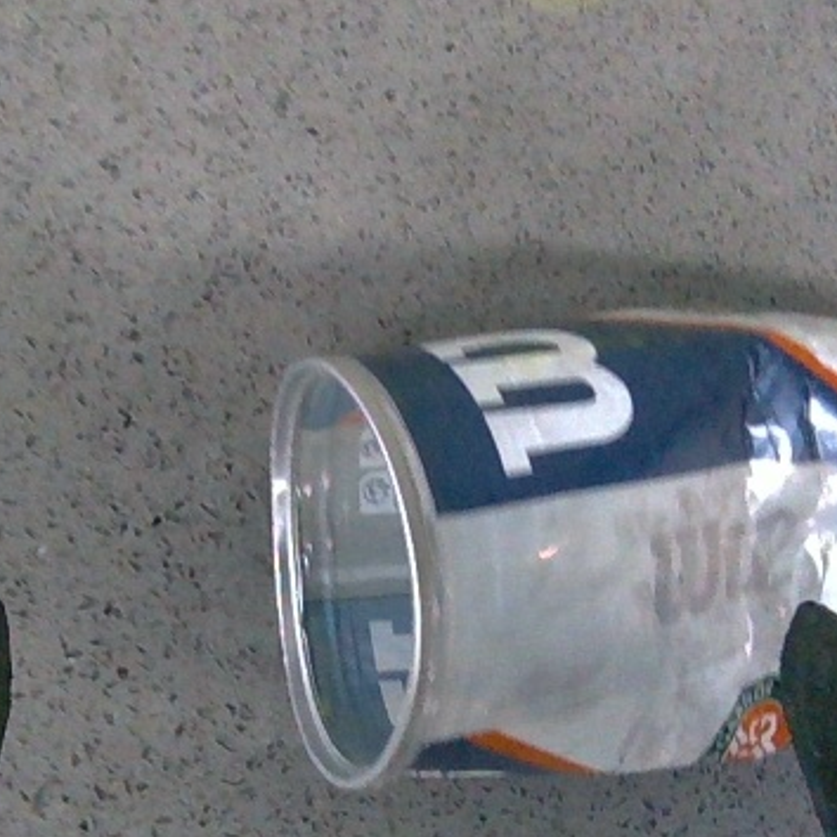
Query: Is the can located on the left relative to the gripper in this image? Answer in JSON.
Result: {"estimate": false}
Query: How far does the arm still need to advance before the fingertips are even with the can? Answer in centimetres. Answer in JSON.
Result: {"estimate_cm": 3.5}
